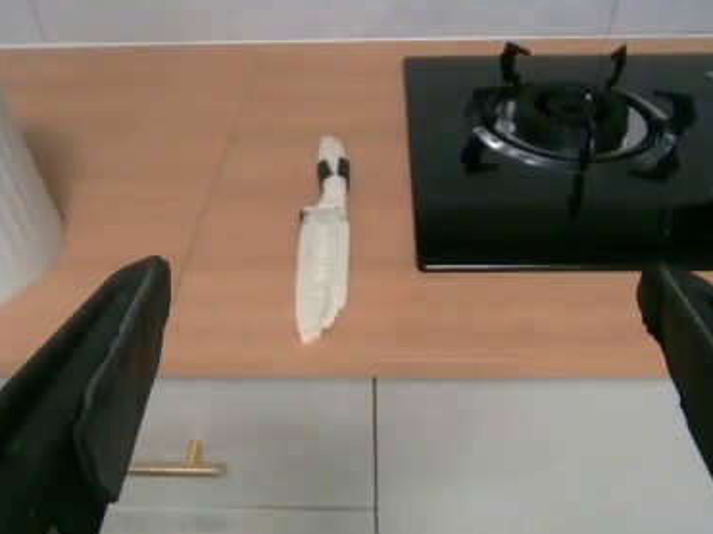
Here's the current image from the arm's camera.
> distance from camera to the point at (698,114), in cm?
66.9 cm
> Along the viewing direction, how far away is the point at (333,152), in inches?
23.8 in
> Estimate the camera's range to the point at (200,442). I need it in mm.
523 mm
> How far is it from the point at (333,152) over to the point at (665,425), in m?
0.372 m
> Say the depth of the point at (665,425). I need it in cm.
47.6 cm
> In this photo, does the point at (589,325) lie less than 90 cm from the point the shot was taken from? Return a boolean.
true
